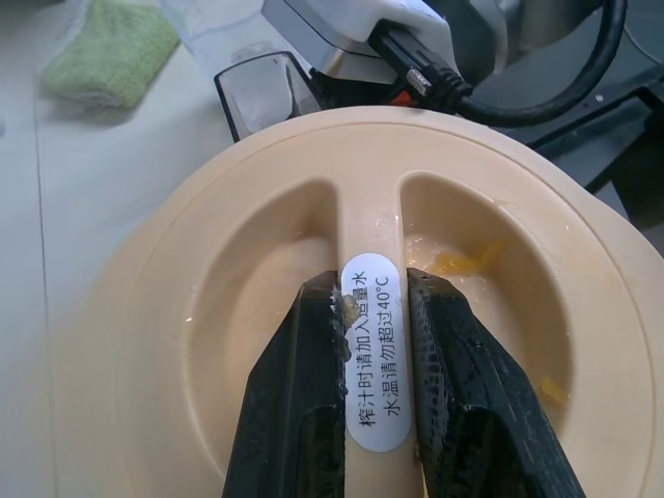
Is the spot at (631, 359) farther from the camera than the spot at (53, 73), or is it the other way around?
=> spot at (53, 73)
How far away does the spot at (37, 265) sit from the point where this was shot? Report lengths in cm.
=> 34.3
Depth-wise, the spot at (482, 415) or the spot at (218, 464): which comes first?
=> spot at (482, 415)
